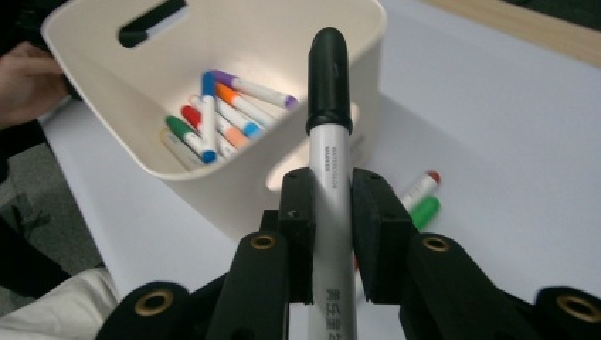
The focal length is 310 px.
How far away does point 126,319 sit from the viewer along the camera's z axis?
48 millimetres

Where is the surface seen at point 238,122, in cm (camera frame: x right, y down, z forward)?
(-6.7, -5.2, 33.7)

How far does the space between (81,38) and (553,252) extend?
45.0cm

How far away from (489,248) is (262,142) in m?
0.210

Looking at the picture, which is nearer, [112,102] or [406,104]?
[112,102]

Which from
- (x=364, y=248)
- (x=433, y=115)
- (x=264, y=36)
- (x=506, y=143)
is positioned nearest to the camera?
(x=364, y=248)

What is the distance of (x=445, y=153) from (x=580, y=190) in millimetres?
109

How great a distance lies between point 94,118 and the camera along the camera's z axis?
418 mm

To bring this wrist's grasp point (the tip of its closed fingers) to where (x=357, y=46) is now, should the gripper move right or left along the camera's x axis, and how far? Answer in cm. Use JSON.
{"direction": "right", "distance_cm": 3.7}

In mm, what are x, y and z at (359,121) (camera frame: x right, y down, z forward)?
(44, -36, 229)

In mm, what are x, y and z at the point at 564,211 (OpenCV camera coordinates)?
(220, 35, 254)

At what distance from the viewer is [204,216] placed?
0.197 meters

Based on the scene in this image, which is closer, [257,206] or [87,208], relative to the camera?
[257,206]

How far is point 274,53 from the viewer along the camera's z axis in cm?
36.5

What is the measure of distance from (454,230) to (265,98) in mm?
238

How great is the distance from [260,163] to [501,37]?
1.203 feet

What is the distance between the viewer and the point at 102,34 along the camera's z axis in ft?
0.990

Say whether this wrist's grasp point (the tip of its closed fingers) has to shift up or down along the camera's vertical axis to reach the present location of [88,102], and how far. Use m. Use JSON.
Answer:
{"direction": "up", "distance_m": 0.049}

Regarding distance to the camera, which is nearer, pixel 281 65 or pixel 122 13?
pixel 122 13

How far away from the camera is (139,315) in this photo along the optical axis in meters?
0.049

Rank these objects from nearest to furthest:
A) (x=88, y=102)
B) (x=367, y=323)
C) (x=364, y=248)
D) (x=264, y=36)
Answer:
(x=364, y=248) < (x=88, y=102) < (x=367, y=323) < (x=264, y=36)

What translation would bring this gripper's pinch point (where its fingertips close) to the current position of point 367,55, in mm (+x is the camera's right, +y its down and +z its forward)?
(31, -74, 70)

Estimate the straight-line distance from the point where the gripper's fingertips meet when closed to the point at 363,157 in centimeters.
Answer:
18.0

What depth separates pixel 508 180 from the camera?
276 millimetres

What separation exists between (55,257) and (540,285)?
4.626 ft

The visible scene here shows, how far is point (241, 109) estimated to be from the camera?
357mm

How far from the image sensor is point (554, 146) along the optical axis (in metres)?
0.285
